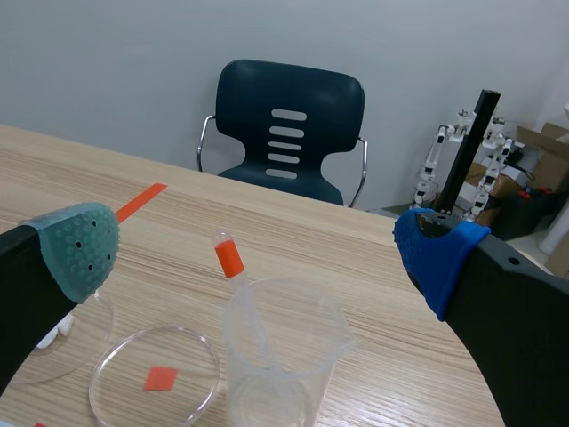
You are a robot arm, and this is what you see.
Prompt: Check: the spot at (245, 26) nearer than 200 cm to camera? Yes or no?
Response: yes

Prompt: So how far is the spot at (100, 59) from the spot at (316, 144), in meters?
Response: 0.677 m

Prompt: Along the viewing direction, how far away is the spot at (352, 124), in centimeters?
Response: 104.2 cm

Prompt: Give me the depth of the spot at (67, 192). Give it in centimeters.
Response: 45.8 cm

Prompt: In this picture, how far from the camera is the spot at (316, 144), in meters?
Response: 1.121 m

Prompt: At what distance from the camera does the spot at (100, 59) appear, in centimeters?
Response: 97.8 cm

